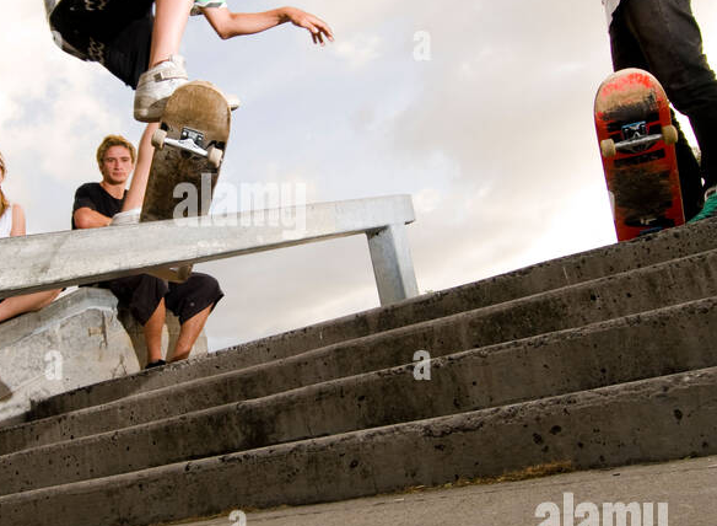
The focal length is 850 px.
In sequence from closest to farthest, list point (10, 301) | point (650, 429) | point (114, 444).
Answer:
1. point (650, 429)
2. point (114, 444)
3. point (10, 301)

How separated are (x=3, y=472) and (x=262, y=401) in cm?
144

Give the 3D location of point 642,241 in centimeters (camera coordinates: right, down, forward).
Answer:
(114, -9, 368)

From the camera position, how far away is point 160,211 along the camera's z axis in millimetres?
3523

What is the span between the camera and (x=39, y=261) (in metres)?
2.44

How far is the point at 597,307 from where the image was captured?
331 cm

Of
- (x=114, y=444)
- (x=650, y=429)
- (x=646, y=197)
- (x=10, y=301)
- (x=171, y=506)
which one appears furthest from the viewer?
(x=10, y=301)

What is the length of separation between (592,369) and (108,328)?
4077 millimetres

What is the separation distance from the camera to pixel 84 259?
2.60 meters

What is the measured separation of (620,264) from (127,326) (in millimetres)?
3766

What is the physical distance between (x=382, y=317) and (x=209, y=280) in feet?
8.51

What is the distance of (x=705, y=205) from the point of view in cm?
412

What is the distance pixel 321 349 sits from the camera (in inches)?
151

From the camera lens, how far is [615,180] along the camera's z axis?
14.0 feet

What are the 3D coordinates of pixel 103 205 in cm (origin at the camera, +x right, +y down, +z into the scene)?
(-188, -42, 607)

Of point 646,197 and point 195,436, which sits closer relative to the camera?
point 195,436

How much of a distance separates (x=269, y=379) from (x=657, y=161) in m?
2.08

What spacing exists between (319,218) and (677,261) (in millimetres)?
2324

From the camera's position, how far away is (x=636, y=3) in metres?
4.33

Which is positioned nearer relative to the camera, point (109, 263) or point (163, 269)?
point (109, 263)

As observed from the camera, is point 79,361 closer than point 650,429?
No

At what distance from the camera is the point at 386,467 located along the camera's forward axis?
2.56 metres

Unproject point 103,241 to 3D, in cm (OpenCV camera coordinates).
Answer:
(-84, -7, 269)
